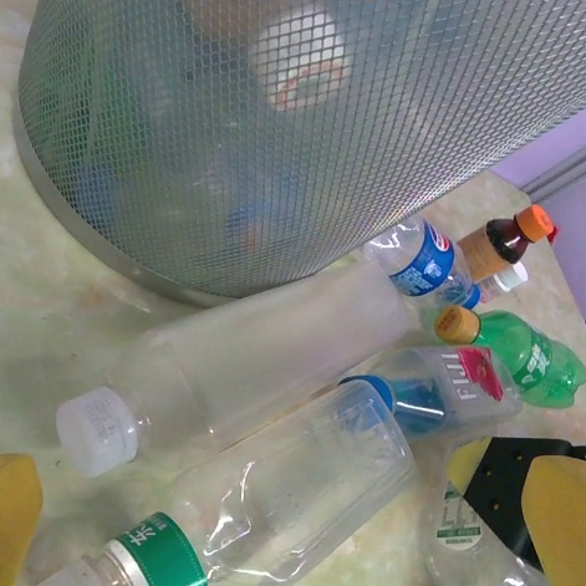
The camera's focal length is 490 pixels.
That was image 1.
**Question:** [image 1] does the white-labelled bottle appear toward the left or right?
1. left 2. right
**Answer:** 1

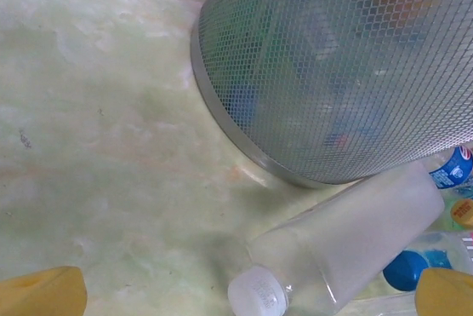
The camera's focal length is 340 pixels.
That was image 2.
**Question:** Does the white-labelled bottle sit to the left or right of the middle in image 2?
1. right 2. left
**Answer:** 1

